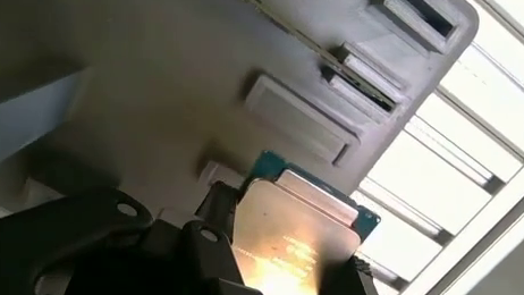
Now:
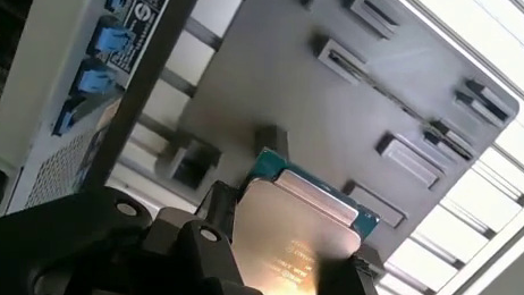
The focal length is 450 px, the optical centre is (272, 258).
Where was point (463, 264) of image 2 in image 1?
[405, 283]
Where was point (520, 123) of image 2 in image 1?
[483, 53]
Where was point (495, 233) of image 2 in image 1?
[451, 236]
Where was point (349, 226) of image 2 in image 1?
moved
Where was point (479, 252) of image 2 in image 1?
[428, 265]
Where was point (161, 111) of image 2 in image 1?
out of view
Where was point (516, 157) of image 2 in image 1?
[479, 113]
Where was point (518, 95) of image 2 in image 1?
[479, 2]
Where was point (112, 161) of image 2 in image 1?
out of view
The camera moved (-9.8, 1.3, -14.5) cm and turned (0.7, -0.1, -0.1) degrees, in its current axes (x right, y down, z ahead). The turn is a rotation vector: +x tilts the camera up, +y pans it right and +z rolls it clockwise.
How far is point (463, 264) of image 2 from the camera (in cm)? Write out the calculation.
Same point in image 1: (405, 283)
Lens distortion: small
Without the rotation = (405, 283) rotated by (-0.7, 0.1, 0.1) degrees = (406, 289)
Parallax in x = 406 - 463 = -57 px
Pixels from centre = 406 - 272 = 134 px
Depth = (focal length * move right - pixels from centre * move ahead) / parallax = (450 * (-9.8) - 134 * (-14.5)) / (-57) = (-4410 - (-1943)) / (-57) = -2467 / (-57) = 43.3 cm
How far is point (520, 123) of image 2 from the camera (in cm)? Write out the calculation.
Same point in image 1: (483, 53)
Lens distortion: small
Without the rotation = (483, 53) rotated by (-0.7, 0.1, 0.1) degrees = (483, 60)
Parallax in y = 60 - 123 = -63 px
Pixels from centre = 60 - 258 = -198 px
Depth = (focal length * move down - pixels from centre * move ahead) / parallax = (450 * 1.3 - (-198) * (-14.5)) / (-63) = (585 - 2871) / (-63) = -2286 / (-63) = 36.3 cm
